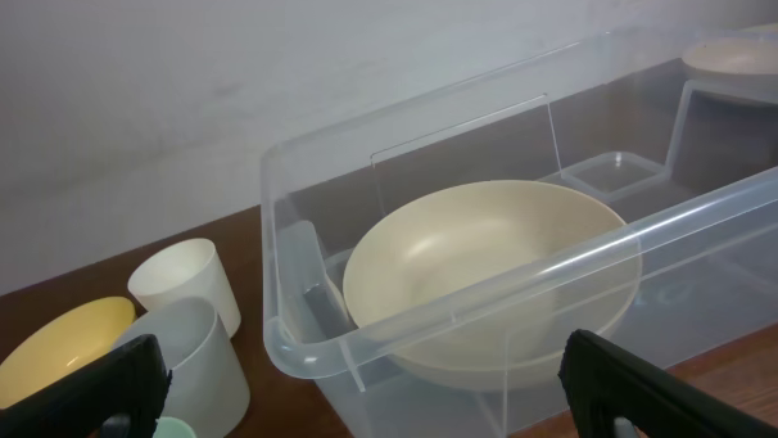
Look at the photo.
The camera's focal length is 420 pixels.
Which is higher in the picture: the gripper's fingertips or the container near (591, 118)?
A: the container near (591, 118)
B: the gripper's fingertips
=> A
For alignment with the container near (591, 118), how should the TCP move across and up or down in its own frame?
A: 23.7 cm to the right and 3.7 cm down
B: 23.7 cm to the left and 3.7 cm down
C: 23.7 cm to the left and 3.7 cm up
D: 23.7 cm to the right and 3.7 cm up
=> A
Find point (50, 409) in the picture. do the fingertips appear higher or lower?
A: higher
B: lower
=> A
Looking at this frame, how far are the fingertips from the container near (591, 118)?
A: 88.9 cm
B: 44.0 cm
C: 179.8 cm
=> B
